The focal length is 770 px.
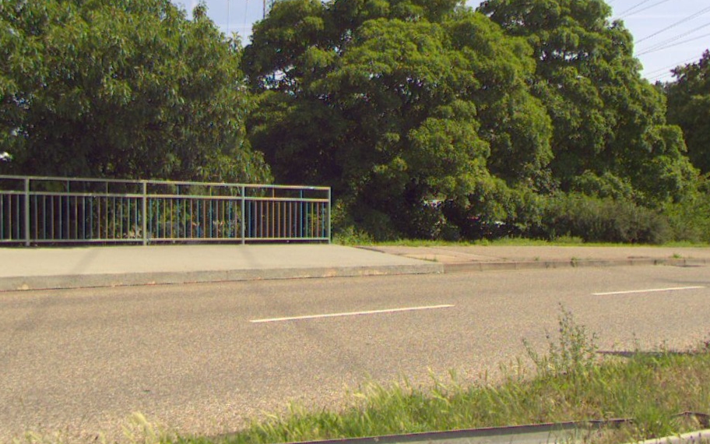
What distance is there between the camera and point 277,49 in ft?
89.3

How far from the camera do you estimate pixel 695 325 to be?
9.61 m

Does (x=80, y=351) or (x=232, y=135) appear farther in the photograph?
(x=232, y=135)

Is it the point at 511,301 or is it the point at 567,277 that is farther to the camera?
the point at 567,277

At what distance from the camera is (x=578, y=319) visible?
972cm

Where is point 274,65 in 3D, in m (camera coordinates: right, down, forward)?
(-3.28, -6.10, 30.75)

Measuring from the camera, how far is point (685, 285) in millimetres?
14863

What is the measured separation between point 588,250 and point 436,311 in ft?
44.1

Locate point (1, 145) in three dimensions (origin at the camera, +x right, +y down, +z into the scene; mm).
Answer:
(-6087, -1270, 12453)

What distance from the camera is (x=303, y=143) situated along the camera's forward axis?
24.9 m

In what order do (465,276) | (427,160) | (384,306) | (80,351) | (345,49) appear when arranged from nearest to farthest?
(80,351) < (384,306) < (465,276) < (427,160) < (345,49)

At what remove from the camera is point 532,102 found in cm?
2926

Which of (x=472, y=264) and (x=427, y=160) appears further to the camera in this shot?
(x=427, y=160)

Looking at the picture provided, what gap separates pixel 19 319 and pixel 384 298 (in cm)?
502

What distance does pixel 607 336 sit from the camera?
8.56 meters

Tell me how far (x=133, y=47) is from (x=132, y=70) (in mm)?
411

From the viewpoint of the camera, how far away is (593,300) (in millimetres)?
11960

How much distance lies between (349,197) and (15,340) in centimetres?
1797

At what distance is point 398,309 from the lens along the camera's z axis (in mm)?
10195

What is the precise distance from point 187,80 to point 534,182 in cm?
1904

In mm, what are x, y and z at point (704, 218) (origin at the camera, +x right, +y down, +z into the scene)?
(14530, -190, 35354)

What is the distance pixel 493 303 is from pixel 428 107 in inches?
585

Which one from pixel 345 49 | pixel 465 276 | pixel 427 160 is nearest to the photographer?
pixel 465 276
